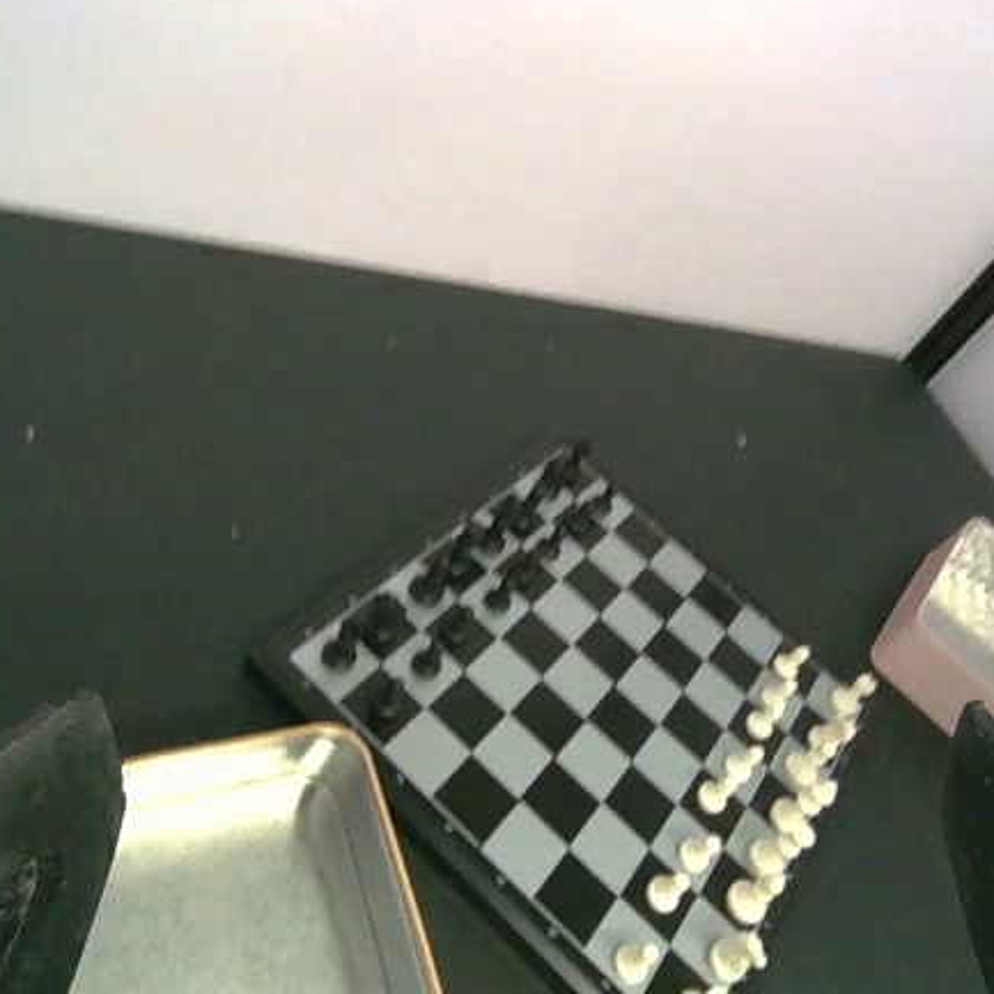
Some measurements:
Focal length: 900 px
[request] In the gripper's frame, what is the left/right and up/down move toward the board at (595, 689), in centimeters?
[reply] The in-plane displacement from the gripper axis to the board at (595, 689) amounts to 3.2 cm to the right and 26.3 cm down.
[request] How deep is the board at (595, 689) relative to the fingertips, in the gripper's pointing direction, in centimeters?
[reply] 32.0 cm along the approach axis.
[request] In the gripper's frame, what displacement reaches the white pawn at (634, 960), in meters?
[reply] Measured from the fingertips in the gripper's frame, the white pawn at (634, 960) lies 0.045 m to the right, 0.310 m down and 0.192 m forward.
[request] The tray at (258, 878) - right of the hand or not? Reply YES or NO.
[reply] NO.
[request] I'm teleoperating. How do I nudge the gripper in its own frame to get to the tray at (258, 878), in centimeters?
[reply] The hand-frame displacement from the fingertips to the tray at (258, 878) is 11.8 cm to the left, 25.7 cm down and 19.0 cm forward.
